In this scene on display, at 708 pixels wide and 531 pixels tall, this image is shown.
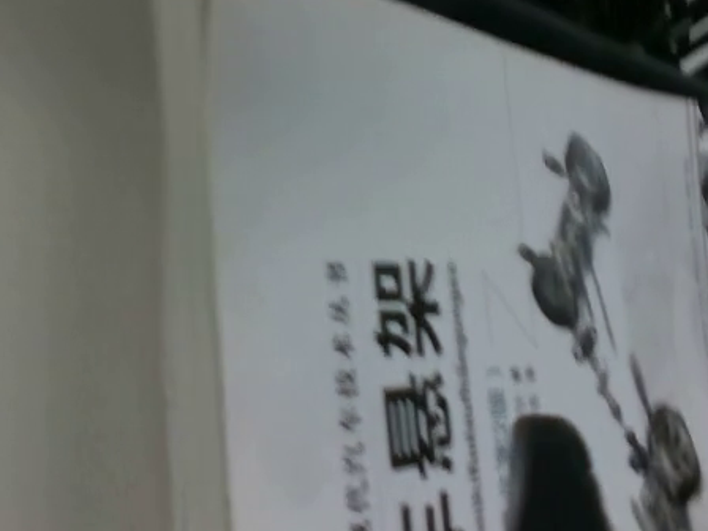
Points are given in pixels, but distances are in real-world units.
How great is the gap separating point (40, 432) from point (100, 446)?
0.058ft

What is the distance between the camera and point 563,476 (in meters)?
0.10

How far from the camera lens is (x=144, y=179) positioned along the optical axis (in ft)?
0.95

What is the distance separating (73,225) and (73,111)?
0.04 m

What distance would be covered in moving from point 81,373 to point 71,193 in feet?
0.17

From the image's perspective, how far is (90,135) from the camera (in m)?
0.28

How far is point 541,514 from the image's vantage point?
8.9 centimetres

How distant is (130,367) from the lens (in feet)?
0.90

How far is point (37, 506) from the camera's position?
252 millimetres

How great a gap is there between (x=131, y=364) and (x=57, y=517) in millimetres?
46

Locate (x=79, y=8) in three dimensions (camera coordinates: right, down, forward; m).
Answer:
(-0.083, -0.078, 0.292)

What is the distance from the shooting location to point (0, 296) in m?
0.26

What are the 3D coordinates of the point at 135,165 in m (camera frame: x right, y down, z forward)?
(-0.066, -0.030, 0.290)

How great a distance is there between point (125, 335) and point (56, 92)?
74 mm

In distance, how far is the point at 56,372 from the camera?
261 mm

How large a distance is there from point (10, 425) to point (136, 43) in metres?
0.12

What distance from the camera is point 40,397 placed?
10.11 inches

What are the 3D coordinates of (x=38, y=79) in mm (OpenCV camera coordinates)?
(-91, -54, 278)
